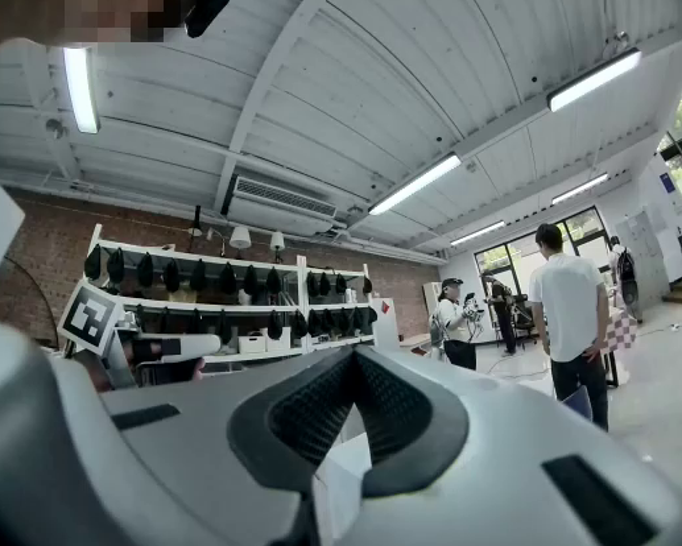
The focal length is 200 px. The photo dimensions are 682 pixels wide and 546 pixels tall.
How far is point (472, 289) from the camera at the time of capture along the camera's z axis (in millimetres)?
5264

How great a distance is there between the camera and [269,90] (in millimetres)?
1217

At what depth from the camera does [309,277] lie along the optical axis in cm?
231.7

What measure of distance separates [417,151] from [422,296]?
161.35 inches

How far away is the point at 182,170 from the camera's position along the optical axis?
1901 mm

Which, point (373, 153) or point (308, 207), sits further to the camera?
point (308, 207)

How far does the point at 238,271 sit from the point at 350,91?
2.046 metres

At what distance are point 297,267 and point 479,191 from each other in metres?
3.297

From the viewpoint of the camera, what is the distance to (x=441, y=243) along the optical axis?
5.080 m

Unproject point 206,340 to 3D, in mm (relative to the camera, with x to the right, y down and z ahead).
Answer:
(-186, 97, 248)

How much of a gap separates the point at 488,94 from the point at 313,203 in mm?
2379

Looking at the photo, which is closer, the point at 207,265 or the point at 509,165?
the point at 207,265

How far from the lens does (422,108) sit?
1.438 metres

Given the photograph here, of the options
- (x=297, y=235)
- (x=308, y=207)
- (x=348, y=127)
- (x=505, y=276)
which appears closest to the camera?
(x=348, y=127)

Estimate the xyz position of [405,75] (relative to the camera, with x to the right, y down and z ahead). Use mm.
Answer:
(507, -1606, 1122)

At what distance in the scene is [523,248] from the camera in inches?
164.60

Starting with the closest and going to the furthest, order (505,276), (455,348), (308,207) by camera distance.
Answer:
1. (455,348)
2. (308,207)
3. (505,276)

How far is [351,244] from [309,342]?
205.1cm

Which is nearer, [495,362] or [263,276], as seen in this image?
[263,276]

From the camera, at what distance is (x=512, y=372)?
273.6 centimetres

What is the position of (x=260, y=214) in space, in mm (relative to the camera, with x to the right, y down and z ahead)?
(-1069, -754, 2472)

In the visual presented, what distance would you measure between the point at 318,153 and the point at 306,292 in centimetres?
157.9

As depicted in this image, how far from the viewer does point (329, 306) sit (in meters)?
2.399
